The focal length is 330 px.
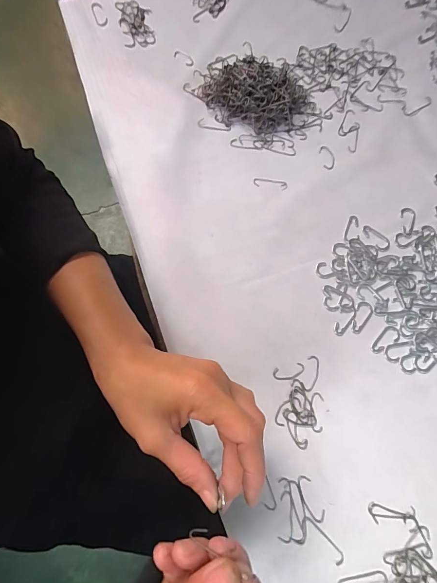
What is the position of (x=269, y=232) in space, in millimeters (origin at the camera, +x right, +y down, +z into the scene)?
(60, -66, 380)

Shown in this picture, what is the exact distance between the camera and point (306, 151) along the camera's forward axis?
0.415 metres

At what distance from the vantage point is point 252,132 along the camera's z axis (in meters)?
0.420

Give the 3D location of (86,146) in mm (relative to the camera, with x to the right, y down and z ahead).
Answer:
(-586, -641, 1518)

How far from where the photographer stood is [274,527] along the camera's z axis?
0.289 meters

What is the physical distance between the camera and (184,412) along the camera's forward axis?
195 mm

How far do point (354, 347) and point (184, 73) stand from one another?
0.416m

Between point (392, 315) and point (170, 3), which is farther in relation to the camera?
point (170, 3)

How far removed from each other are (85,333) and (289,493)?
9.09 inches

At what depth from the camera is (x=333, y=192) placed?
0.395 metres

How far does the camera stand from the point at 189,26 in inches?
19.19

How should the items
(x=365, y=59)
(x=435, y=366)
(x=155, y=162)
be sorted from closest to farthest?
(x=435, y=366)
(x=155, y=162)
(x=365, y=59)

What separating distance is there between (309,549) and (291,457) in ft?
0.247

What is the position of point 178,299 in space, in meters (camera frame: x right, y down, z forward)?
(-0.042, 0.009, 0.356)

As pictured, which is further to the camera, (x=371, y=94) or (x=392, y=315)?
(x=371, y=94)

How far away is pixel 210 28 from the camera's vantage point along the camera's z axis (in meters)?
0.487

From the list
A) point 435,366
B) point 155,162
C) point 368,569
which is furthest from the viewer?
point 155,162

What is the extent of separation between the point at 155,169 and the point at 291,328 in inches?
9.73

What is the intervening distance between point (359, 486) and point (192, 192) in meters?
0.355

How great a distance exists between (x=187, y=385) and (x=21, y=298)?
15.8cm

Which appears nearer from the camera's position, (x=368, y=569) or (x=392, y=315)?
(x=368, y=569)

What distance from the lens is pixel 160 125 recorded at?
42.4cm

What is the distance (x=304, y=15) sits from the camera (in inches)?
18.70
